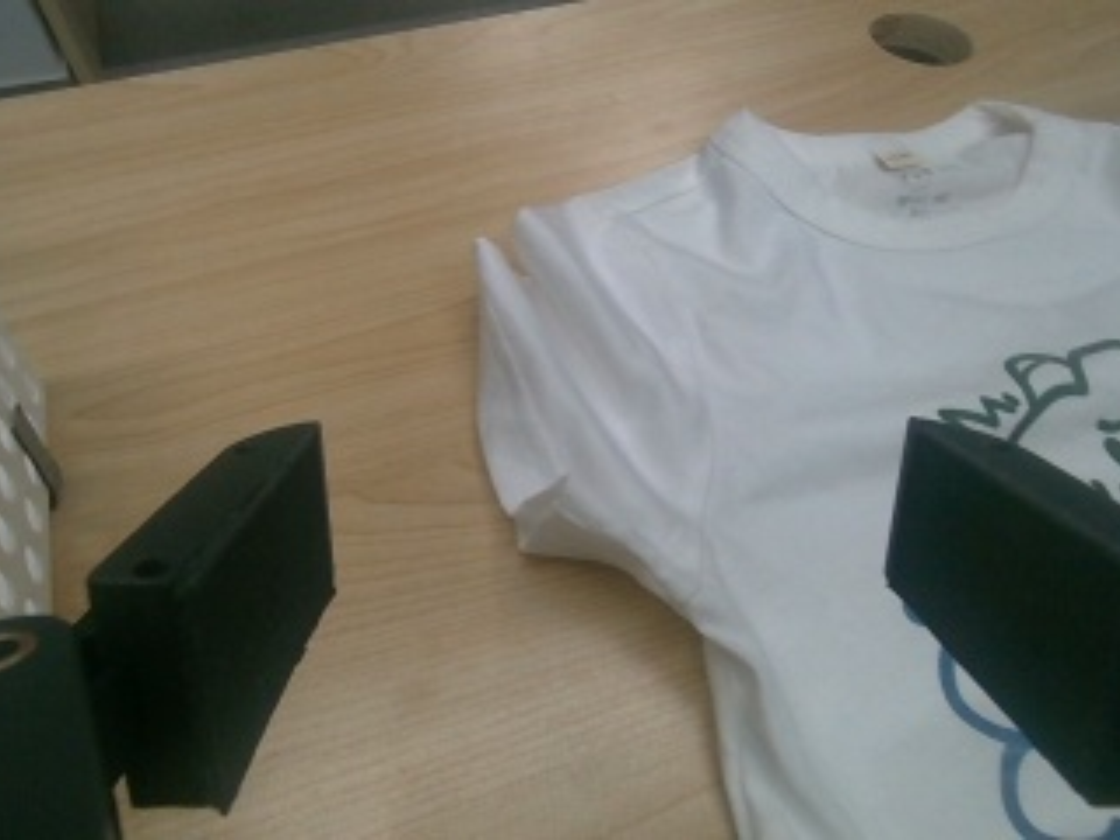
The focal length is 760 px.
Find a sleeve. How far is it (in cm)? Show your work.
Position in the image: (593, 418)
Endpoints: (480, 407), (701, 402)
Apparent span = sqrt((701 - 480)^2 + (407 - 402)^2) = 221 px
Real span ≈ 6.7 cm
Depth = focal length * real span / apparent span = 760 * 6.7 / 221 = 23.0 cm
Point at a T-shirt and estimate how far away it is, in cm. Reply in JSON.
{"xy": [988, 271], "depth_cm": 27.3}
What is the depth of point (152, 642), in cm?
6.4
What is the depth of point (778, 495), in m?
0.216
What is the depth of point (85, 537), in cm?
20.2
